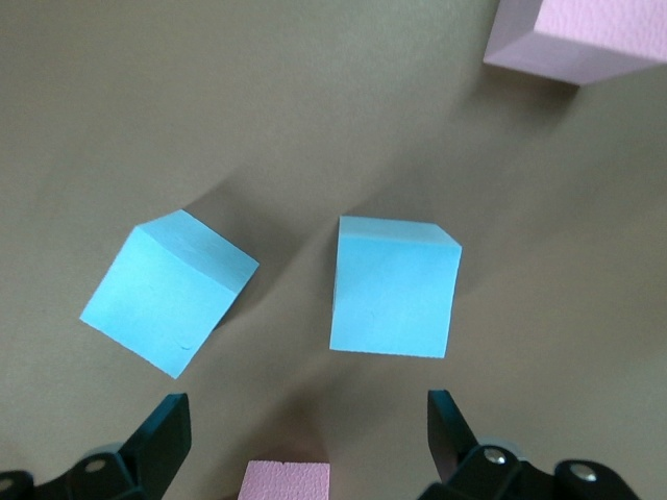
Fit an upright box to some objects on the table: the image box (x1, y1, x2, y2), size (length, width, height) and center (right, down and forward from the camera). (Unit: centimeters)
blue foam cube: [330, 217, 462, 357], [6.2, 5.8, 5.8], [3.0, 1.6, 22.6] cm
blue foam cube: [80, 210, 258, 378], [6.2, 5.8, 5.8], [-8.7, 2.0, 23.0] cm

